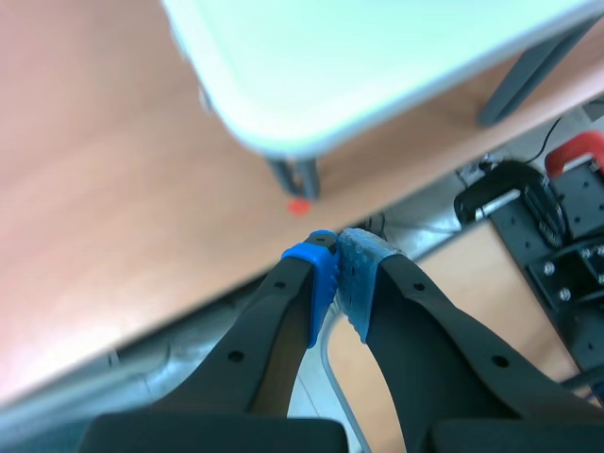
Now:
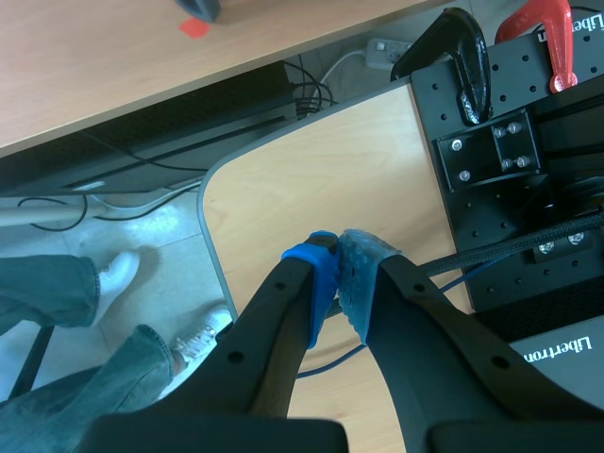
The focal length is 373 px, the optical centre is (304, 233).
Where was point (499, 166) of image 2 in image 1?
[596, 281]
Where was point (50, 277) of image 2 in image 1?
hidden
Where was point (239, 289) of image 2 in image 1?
[372, 432]
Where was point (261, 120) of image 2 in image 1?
hidden
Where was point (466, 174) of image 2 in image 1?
[566, 292]
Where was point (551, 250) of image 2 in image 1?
out of view
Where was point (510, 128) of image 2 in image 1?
[597, 251]
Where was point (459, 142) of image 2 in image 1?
[550, 265]
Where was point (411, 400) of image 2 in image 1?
on the gripper
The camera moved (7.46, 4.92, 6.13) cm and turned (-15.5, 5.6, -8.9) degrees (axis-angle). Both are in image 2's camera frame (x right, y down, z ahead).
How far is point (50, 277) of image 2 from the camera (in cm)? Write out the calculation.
Same point in image 1: hidden, so can't triangulate
Depth ≈ 93.0 cm
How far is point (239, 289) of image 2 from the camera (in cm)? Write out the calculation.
Same point in image 1: (372, 432)
Lens distortion: small
Corrected for the turn = (372, 432) rotated by (15.5, -5.6, 8.9) degrees = (309, 320)
Shift in x = 309 - 239 = 70 px
Pixels from centre = 309 - 304 = 5 px
Depth = (focal length × move right - pixels from centre × move ahead) / shift = (373 × 7.46 - 5 × 6.13) / 70 = (2782.58 - 30.65) / 70 = 2751.93 / 70 = 39.3 cm
